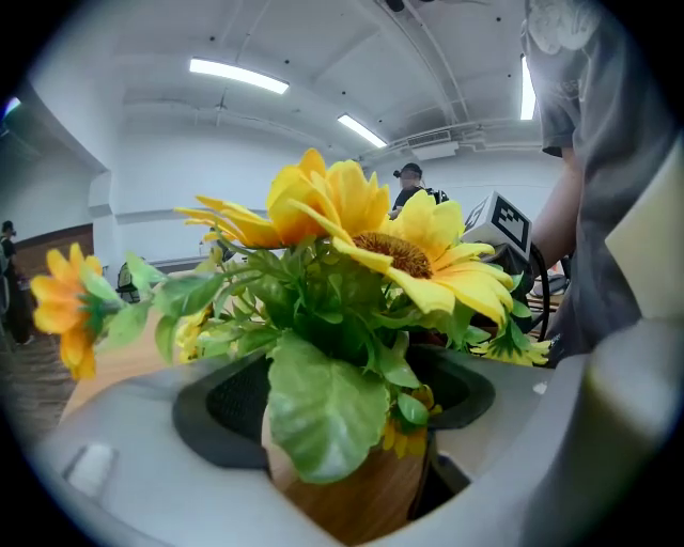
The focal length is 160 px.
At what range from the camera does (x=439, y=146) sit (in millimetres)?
2447

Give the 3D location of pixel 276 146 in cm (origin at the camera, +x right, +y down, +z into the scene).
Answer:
(-128.1, -242.7, 258.1)

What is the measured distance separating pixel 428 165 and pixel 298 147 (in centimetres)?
304.4

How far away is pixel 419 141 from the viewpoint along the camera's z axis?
2.55m

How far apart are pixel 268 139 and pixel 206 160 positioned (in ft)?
4.03

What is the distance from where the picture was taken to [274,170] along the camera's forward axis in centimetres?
270.4

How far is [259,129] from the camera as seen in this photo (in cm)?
225.0

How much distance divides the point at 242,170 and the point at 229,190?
0.44 metres

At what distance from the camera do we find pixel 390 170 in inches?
152.89

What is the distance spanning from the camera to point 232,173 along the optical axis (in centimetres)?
221.7

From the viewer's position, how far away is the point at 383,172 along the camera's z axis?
13.223 feet

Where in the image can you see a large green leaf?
(321,406)

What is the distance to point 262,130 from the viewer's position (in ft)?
7.53

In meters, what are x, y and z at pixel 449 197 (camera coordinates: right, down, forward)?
(2.470, -1.677, 3.103)

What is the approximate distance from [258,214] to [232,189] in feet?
2.09
